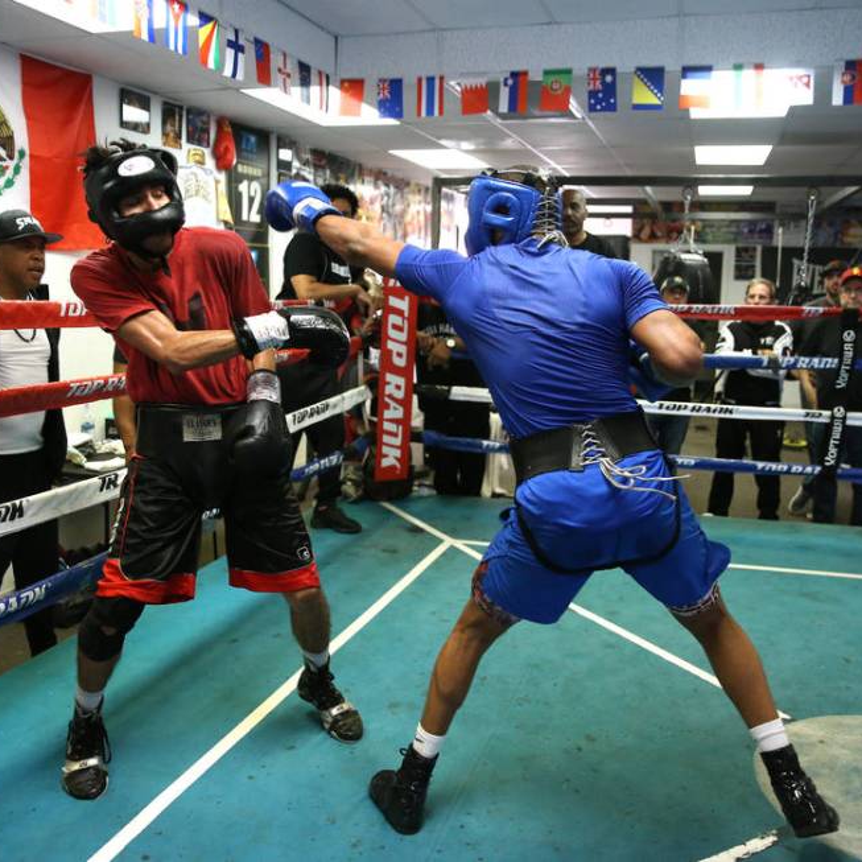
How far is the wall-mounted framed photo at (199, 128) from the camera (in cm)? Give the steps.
Opposite edges: (198, 108), (198, 146)
True size: about 34.2 cm
Apparent size = 146 - 108 = 38 px
Focal length: about 820 px
Distance = focal length * true size / apparent size = 820 * 34.2 / 38 = 738.0 cm
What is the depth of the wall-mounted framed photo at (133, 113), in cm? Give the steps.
Opposite edges: (135, 90), (135, 132)
True size: about 33.3 cm
Apparent size = 132 - 90 = 42 px
Distance = focal length * true size / apparent size = 820 * 33.3 / 42 = 650.1 cm
